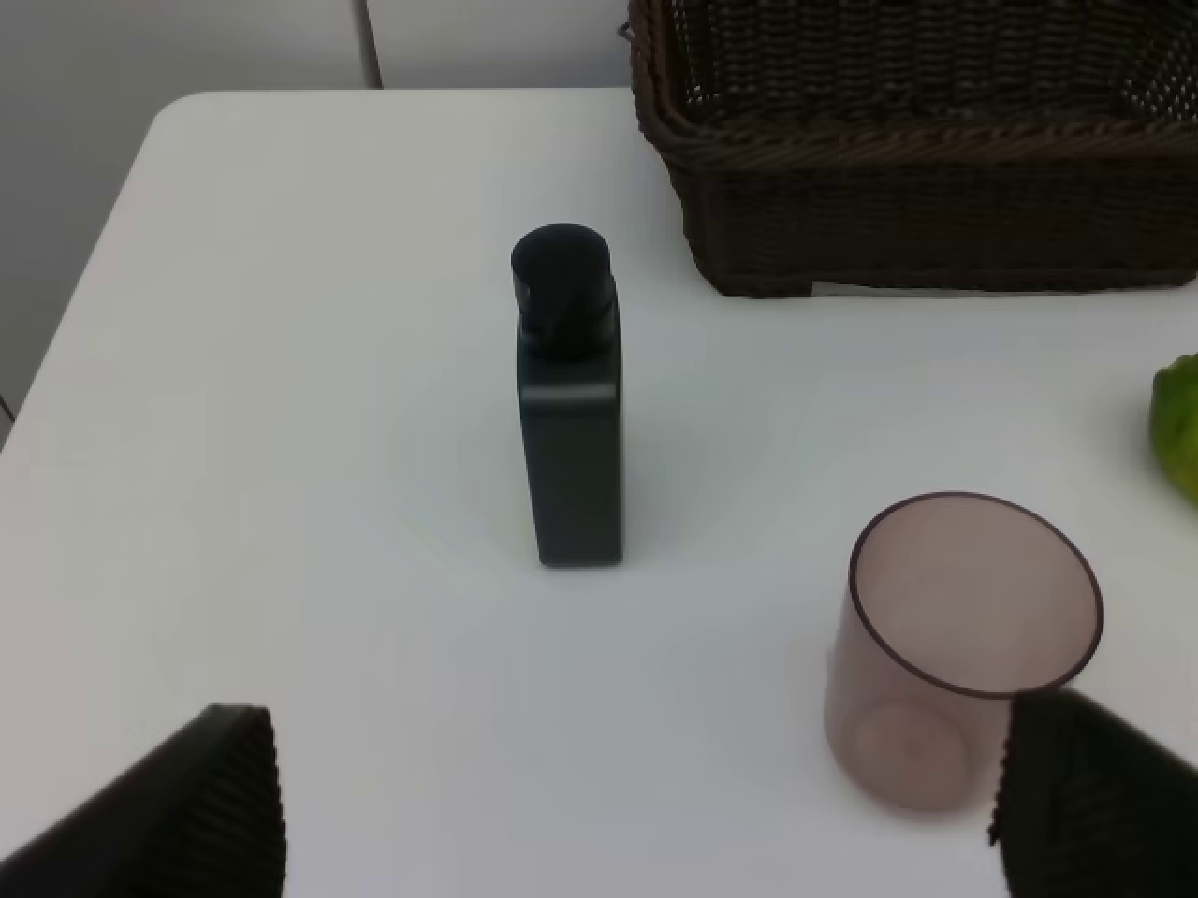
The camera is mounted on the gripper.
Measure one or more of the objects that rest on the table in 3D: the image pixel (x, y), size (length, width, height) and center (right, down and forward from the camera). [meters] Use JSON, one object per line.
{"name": "black bottle", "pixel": [568, 335], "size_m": [0.043, 0.033, 0.137], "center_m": [-0.009, -0.007, 0.393]}

